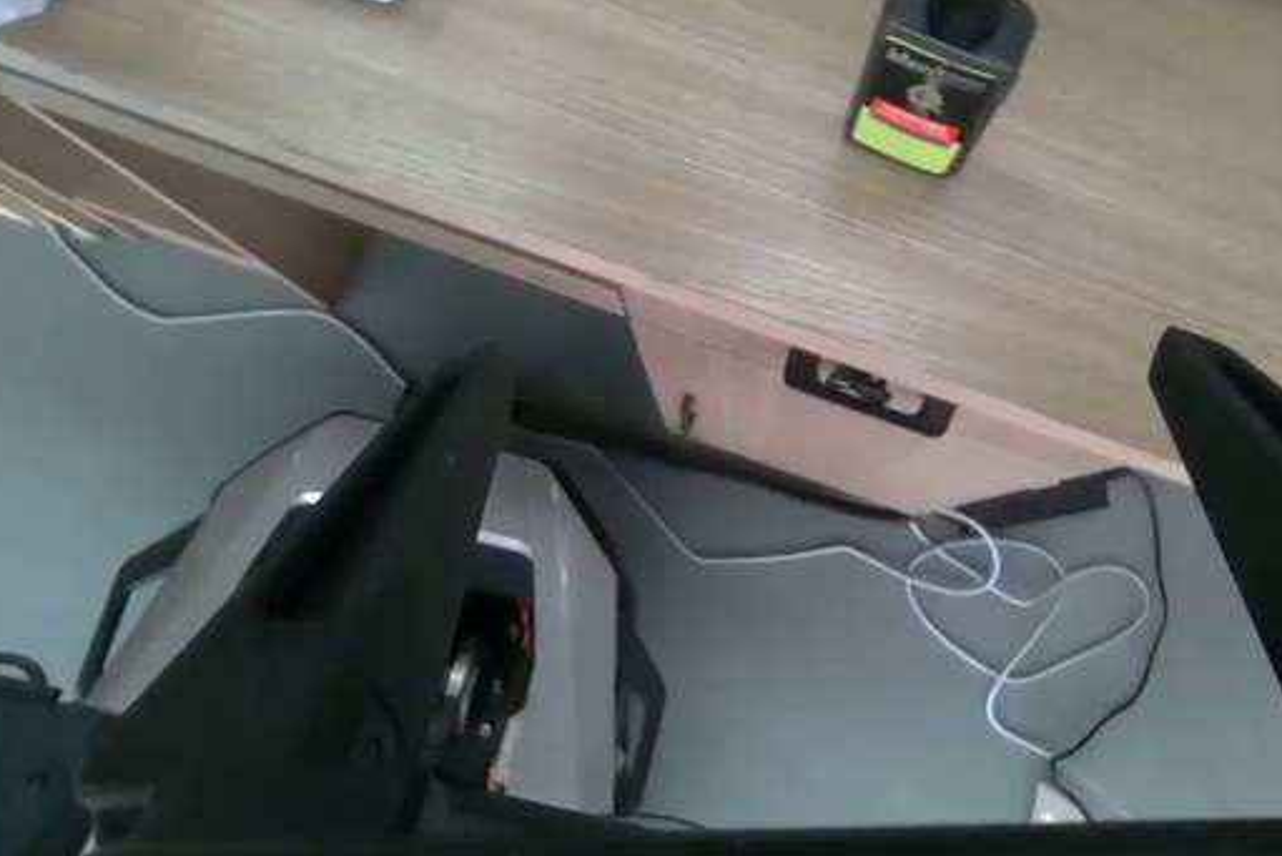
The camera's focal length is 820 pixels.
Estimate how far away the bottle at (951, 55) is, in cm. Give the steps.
Real span ≈ 6.2 cm
Edge pixels: (875, 25), (1013, 79)
Apparent span = √((1013 − 875)² + (79 − 25)²) = 148 px
Distance from the camera = focal length × real span ÷ apparent span = 820 × 6.2 ÷ 148 = 34.4 cm
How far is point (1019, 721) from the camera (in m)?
1.082
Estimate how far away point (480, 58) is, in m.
0.427
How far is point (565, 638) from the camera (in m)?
0.809
